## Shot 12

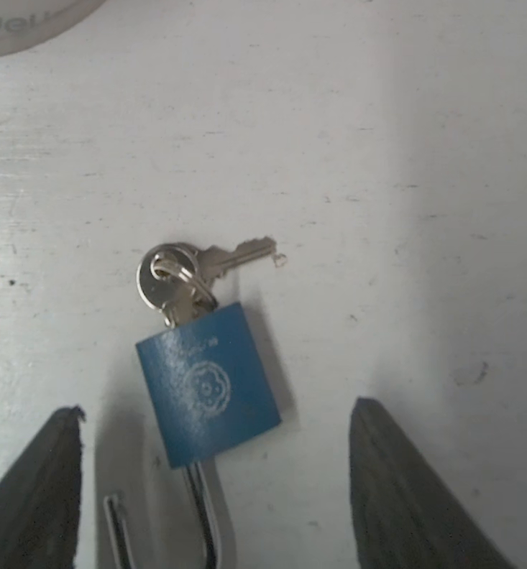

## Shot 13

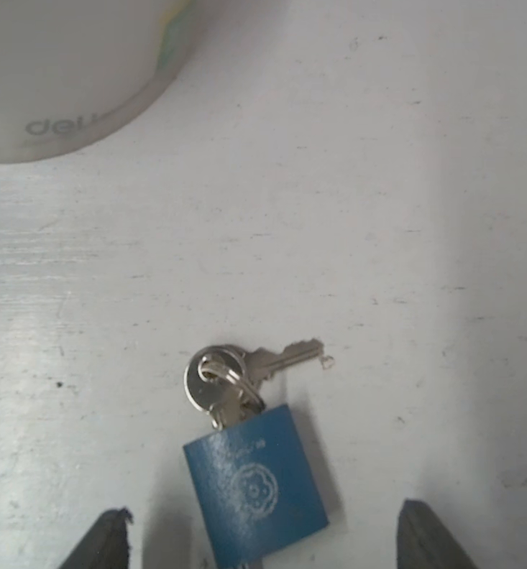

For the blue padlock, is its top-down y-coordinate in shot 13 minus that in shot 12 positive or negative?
positive

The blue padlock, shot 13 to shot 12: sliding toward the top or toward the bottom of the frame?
toward the top

